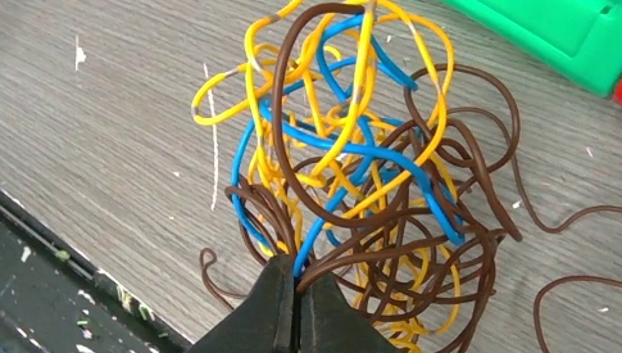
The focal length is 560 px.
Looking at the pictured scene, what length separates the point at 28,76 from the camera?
360 mm

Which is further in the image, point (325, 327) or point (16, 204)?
point (16, 204)

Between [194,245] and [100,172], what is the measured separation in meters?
0.081

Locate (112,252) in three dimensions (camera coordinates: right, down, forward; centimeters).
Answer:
(-10.9, 4.2, 30.2)

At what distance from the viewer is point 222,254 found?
0.271 metres

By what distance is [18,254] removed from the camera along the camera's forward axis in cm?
33.2

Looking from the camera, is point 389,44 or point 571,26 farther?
point 389,44

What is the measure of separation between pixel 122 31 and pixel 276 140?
23.7cm

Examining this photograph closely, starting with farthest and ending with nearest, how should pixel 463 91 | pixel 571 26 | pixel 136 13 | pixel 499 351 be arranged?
pixel 136 13, pixel 463 91, pixel 499 351, pixel 571 26

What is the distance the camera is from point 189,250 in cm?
28.0

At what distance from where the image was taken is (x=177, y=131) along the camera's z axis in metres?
0.298

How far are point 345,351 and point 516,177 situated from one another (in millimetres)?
158

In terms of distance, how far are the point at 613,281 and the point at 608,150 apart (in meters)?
0.049

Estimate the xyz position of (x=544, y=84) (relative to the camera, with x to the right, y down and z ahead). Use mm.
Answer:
(93, -37, 224)

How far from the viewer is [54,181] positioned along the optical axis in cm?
33.1

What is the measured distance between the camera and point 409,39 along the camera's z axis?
0.252 m

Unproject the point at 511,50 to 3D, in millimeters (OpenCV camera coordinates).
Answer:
(83, -52, 232)

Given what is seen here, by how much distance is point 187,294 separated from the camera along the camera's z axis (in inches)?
10.83

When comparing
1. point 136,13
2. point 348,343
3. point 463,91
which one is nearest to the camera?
point 348,343

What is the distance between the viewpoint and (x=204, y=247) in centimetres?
27.6

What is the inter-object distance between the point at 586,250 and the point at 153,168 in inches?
8.39

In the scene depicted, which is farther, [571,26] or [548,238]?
[548,238]

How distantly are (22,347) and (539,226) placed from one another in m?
0.286
